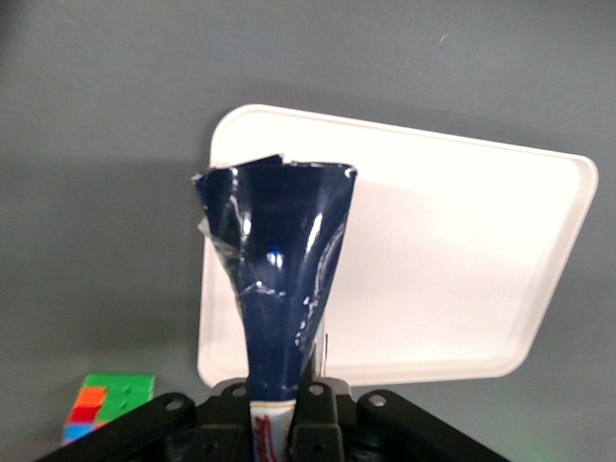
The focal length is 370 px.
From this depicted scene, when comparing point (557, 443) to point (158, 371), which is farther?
point (557, 443)

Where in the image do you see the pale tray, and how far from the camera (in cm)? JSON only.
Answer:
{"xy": [443, 250], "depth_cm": 31.4}

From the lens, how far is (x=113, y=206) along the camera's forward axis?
0.841 feet

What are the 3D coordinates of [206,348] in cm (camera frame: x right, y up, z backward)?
(-8.4, -9.1, -30.0)

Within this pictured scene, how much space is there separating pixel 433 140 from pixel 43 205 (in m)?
0.277

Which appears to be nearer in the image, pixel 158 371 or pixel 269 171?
pixel 269 171

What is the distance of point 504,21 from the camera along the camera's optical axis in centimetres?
26.0

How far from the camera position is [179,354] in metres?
0.300

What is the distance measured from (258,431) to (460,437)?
0.055 meters

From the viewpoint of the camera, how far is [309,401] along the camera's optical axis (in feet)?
0.362

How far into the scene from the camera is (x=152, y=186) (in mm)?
256

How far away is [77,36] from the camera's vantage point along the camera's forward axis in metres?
0.222

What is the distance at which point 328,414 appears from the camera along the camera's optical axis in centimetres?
10.2

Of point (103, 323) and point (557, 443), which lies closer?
point (103, 323)

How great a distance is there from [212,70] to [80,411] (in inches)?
9.90

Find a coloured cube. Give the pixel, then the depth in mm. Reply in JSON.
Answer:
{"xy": [106, 404], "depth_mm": 268}

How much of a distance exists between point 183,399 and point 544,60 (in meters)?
0.321

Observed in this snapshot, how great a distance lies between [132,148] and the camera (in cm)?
24.7

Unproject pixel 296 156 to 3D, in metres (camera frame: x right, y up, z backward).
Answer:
(-0.010, 0.056, -0.262)
